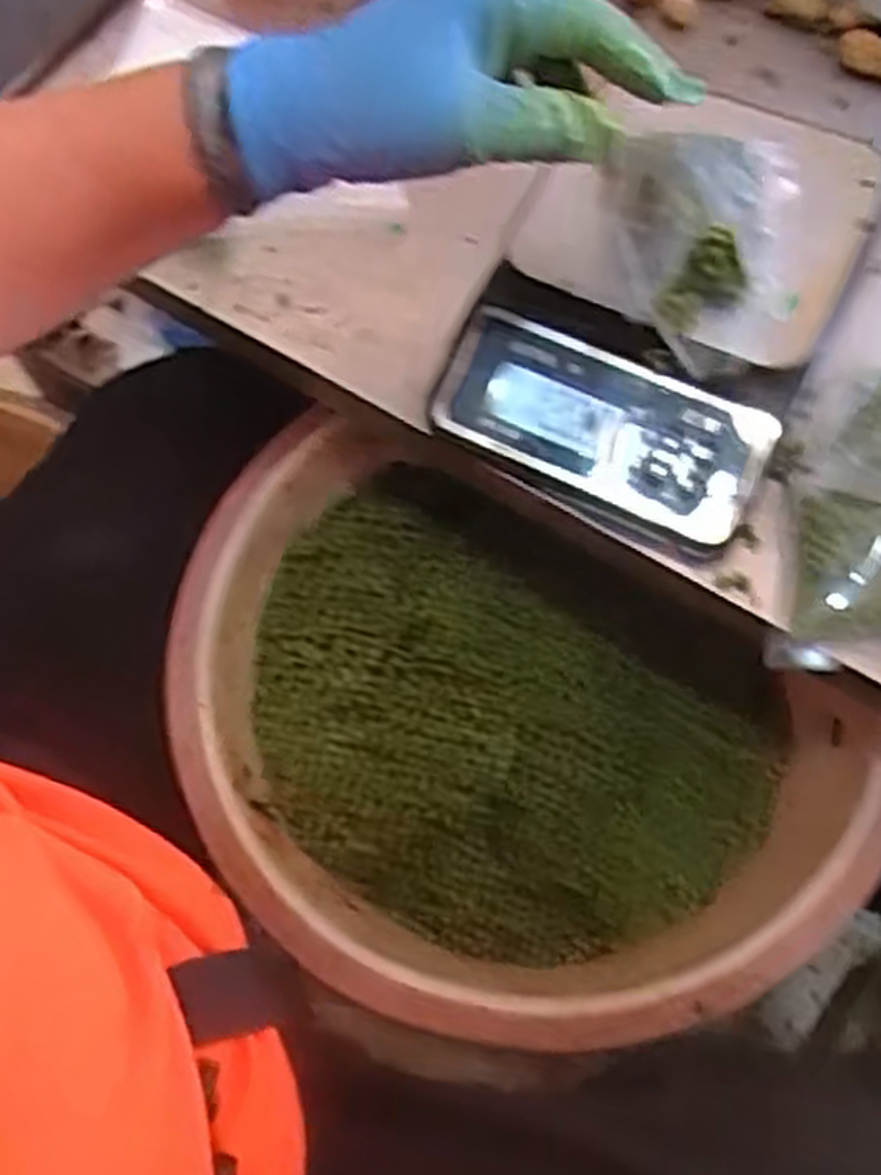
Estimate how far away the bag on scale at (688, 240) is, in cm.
45.9
